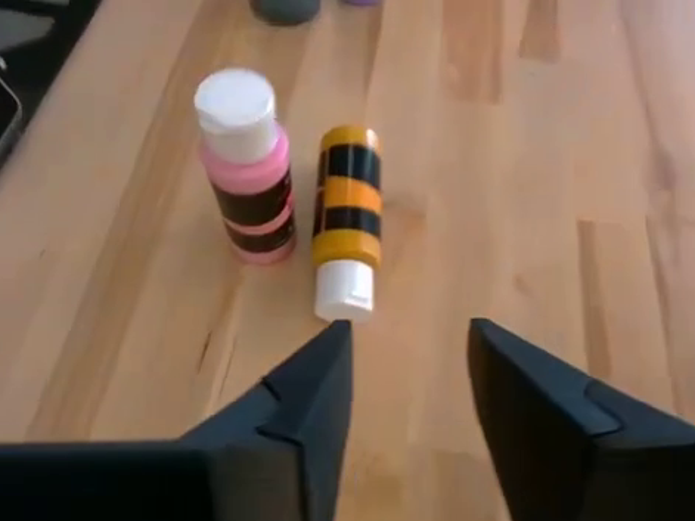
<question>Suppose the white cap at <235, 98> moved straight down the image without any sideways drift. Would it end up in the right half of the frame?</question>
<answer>no</answer>
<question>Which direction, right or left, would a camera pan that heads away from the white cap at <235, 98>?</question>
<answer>right</answer>
